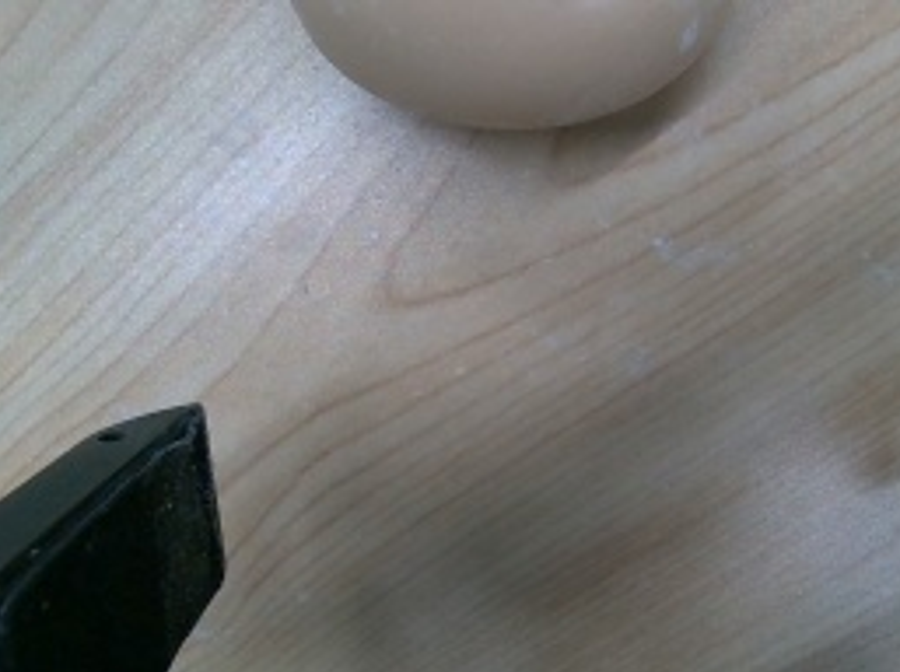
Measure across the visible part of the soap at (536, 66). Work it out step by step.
Real size ~ 4.1 cm
Edges: (334, 66), (691, 66)
Apparent size = 691 - 334 = 357 px
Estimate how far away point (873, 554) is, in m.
0.11
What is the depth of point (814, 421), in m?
0.11
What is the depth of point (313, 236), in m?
0.11
